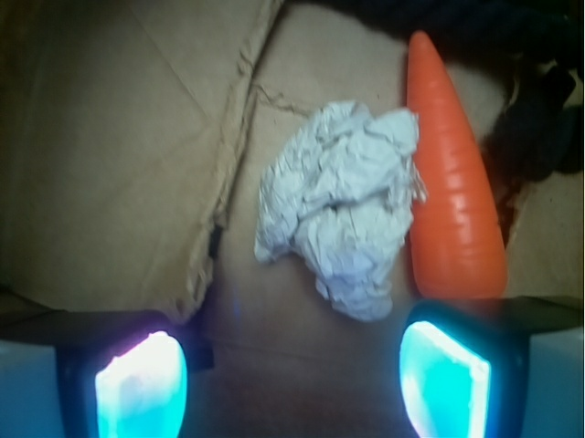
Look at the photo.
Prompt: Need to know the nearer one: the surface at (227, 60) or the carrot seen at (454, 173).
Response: carrot seen at (454, 173)

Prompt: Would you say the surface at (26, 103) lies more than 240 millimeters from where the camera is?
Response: No

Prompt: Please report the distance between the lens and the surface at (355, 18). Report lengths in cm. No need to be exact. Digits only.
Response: 12

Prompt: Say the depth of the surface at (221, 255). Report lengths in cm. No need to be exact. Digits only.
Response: 11

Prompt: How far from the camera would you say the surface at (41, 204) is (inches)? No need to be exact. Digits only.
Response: 4

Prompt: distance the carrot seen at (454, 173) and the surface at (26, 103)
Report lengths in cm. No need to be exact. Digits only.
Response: 17

